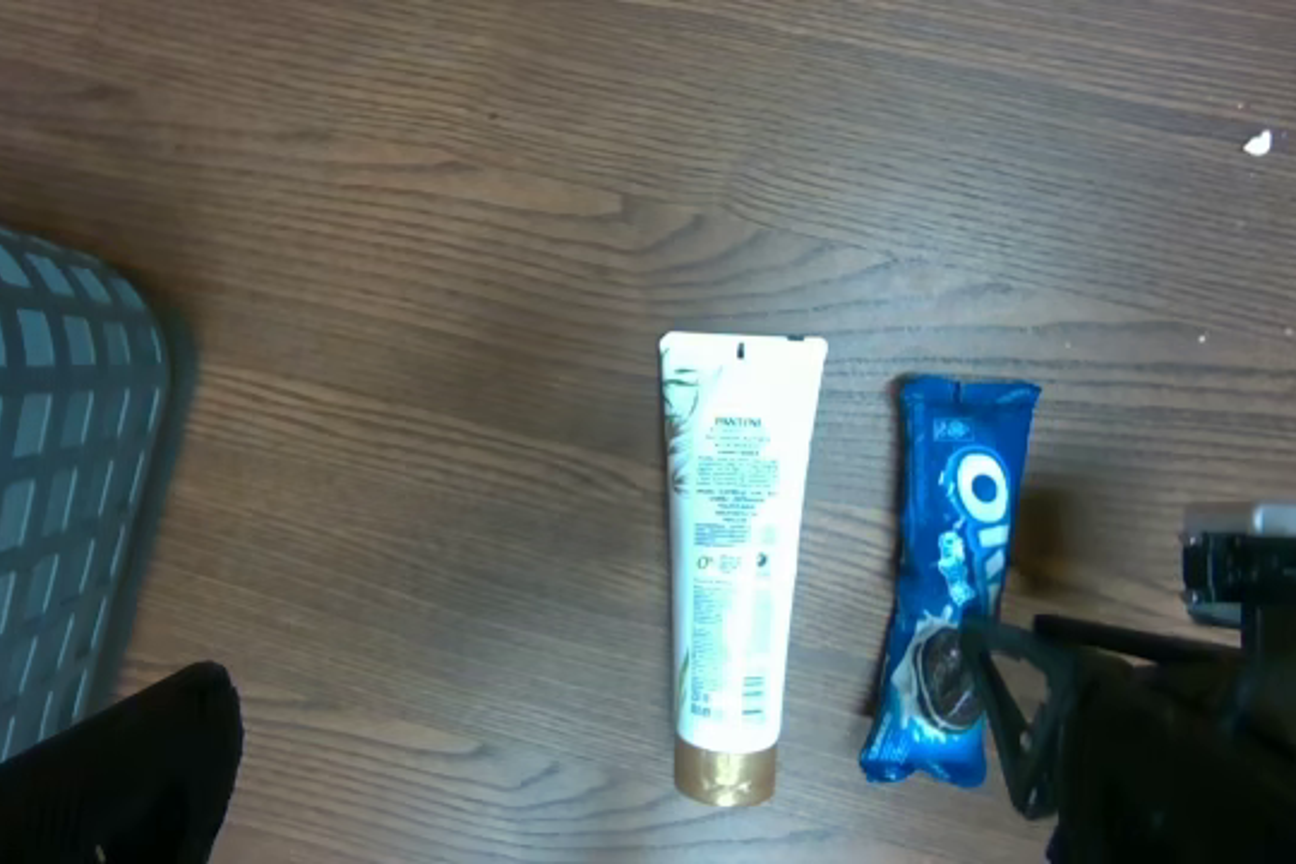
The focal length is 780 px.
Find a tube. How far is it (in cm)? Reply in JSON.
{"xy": [740, 550], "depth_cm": 35.2}
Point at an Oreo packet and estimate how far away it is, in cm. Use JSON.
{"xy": [961, 574], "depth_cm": 34.2}
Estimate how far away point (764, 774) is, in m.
0.36
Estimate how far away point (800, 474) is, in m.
0.36
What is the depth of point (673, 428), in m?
0.37
